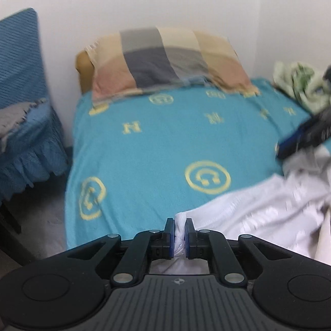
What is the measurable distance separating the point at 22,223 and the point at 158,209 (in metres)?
0.81

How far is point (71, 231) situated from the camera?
25.0cm

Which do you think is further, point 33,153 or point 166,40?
point 166,40

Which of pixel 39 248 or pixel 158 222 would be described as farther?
pixel 39 248

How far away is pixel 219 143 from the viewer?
359mm

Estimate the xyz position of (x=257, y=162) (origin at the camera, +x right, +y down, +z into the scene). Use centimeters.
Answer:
(16.2, -0.6, 31.0)

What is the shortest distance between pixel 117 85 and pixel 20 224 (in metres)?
0.74

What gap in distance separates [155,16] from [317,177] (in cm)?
96.5

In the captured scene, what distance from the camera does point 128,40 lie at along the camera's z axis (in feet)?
2.09

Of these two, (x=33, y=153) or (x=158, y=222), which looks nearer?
(x=158, y=222)

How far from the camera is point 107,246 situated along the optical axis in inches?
3.30

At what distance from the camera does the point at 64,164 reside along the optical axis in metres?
0.64

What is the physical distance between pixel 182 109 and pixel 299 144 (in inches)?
12.73

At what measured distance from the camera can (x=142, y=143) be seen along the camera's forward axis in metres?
0.36

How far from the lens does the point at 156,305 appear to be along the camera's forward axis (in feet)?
0.15

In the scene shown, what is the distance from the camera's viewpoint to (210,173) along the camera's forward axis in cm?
29.1

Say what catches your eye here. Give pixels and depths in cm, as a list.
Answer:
- bed (151, 142): 36.3 cm

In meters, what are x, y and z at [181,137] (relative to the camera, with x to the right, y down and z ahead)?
(0.031, -0.056, 0.376)
